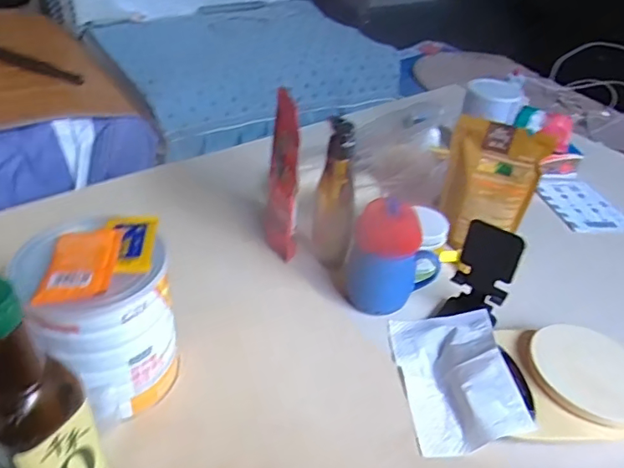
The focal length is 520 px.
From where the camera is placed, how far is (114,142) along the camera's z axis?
1.25 metres

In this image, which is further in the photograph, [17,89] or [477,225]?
[17,89]

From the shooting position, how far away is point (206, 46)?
5.188 ft

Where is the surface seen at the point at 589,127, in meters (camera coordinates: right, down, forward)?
(0.889, -0.340, 1.662)

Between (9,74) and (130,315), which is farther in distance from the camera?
(9,74)

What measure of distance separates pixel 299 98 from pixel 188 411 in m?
1.21

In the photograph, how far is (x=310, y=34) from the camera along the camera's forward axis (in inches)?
64.99

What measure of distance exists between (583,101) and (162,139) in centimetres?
141.5

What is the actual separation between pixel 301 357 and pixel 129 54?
126.4cm

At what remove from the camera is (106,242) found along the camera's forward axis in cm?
46.2

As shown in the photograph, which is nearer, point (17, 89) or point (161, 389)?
point (161, 389)

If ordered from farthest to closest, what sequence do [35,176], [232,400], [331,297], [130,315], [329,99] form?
[329,99]
[35,176]
[331,297]
[232,400]
[130,315]

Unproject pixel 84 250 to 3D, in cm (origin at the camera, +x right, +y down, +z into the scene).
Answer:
(-19.8, 1.5, 45.0)

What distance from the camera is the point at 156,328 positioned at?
0.48 metres

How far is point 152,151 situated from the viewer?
1.33 meters

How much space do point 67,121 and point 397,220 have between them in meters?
0.91

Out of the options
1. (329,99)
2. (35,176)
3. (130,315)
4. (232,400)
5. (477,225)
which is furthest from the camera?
(329,99)

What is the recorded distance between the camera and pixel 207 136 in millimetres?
1444

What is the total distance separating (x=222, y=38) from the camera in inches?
64.23

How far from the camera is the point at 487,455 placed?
498mm

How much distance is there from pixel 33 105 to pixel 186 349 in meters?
0.93

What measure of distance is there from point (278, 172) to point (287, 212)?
2.04 inches

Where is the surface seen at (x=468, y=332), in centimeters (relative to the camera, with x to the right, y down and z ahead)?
(18.0, 11.3, 59.3)
